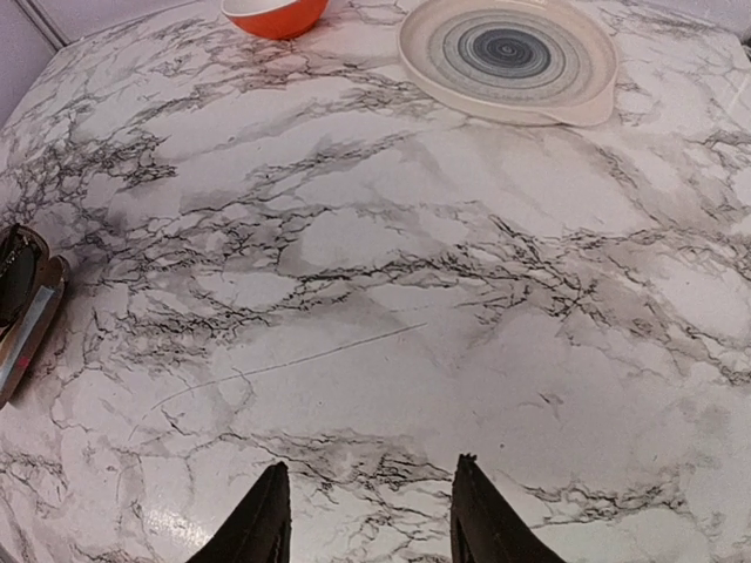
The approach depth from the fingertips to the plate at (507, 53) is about 27.8 cm.
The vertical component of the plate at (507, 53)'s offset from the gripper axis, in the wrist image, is 13.0 cm up.
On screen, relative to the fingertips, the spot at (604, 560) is lower.
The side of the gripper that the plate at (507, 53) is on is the right.
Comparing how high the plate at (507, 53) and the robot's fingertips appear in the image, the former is higher.
